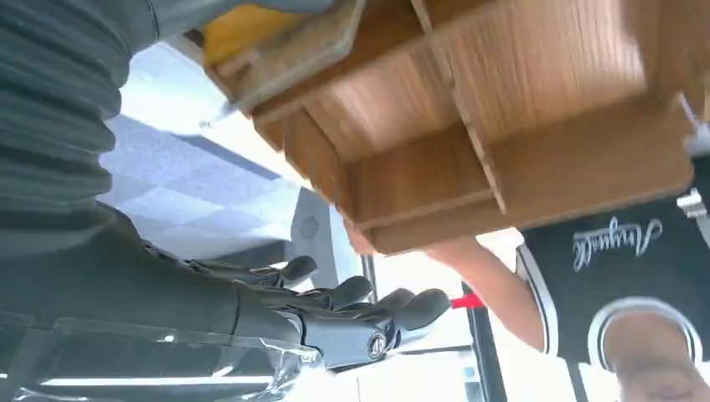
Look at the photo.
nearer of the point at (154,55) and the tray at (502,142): The point at (154,55)
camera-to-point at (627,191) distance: 0.198 metres
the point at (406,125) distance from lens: 0.239 metres
